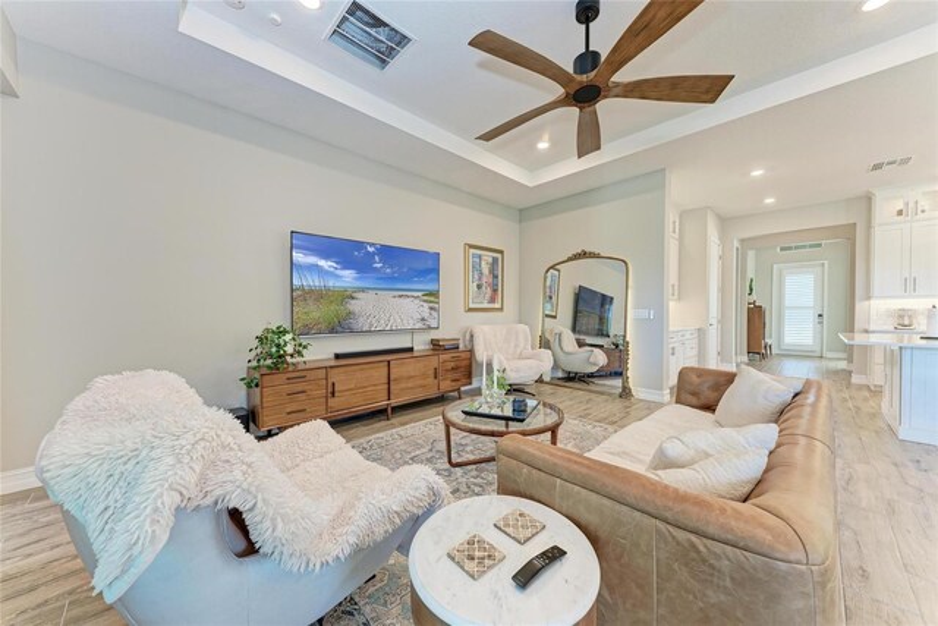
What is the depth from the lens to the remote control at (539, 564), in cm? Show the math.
Edges: (515, 584), (560, 547)
Actual span across the view ≈ 14.3 cm
Span in the image = √((560 - 515)² + (584 - 547)²) = 58 px
Focal length ≈ 340 px
Distance from the camera = focal length · actual span / span in the image = 340 · 14.3 / 58 = 83.8 cm
